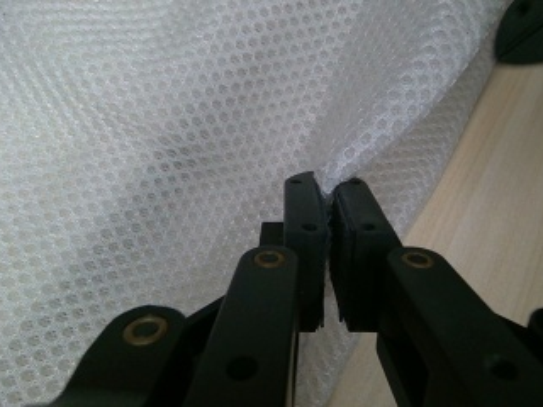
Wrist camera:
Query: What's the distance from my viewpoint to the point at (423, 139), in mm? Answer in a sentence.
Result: In this image, the depth of the point at (423, 139) is roughly 127 millimeters.
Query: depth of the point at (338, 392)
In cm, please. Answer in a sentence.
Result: The camera sees the point at (338, 392) at a depth of 11.1 centimeters.
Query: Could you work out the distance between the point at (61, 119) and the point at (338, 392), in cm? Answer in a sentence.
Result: The vector from the point at (61, 119) to the point at (338, 392) has a length of 12.8 centimeters.
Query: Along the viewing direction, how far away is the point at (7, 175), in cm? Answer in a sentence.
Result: The range from the camera to the point at (7, 175) is 12.5 centimeters.
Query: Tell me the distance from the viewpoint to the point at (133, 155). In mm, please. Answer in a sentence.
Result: Along the camera's viewing axis, the point at (133, 155) is 129 millimeters out.
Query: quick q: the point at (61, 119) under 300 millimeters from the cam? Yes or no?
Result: yes
